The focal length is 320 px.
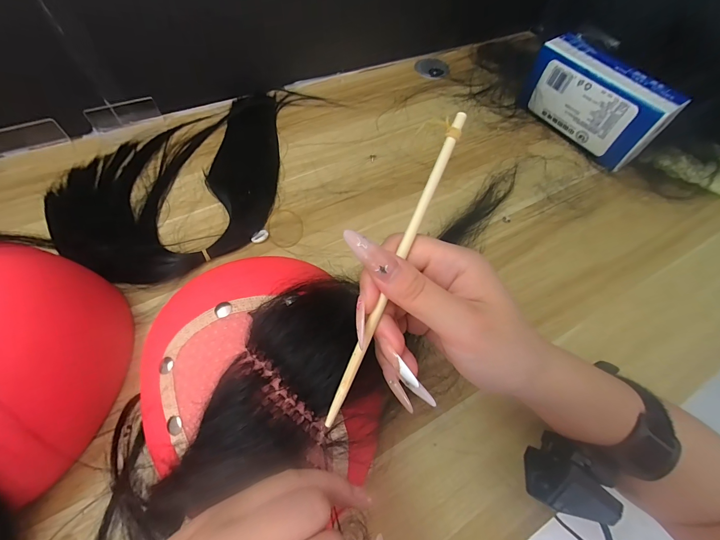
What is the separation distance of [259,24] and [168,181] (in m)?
0.517

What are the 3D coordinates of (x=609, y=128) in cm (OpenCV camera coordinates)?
(32.1, -18.2, 41.4)

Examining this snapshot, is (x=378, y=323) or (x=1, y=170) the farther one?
(x=1, y=170)

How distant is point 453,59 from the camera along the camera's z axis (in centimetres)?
56.8

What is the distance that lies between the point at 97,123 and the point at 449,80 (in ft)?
1.697

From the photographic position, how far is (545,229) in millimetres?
377

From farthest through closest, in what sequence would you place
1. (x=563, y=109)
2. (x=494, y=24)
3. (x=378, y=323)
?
(x=494, y=24) > (x=563, y=109) > (x=378, y=323)

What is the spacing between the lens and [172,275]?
0.326m

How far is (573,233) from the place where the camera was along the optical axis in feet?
1.247

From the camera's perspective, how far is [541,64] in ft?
1.474

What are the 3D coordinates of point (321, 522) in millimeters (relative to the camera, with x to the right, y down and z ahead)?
(-15, 97, 123)

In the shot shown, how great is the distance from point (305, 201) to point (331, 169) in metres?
0.059

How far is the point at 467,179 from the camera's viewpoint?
417mm

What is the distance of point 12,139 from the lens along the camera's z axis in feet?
1.278

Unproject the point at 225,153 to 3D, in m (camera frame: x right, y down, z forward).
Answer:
(-0.171, -0.147, 0.408)

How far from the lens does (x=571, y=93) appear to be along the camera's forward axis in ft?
1.408

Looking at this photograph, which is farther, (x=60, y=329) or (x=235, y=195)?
(x=235, y=195)

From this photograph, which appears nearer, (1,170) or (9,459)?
(9,459)

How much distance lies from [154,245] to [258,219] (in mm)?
112

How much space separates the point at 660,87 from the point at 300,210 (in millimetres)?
461

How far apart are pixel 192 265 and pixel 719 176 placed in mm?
654

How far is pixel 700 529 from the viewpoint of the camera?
213 mm

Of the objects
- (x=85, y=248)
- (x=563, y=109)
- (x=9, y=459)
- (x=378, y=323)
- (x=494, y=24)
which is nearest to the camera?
(x=378, y=323)
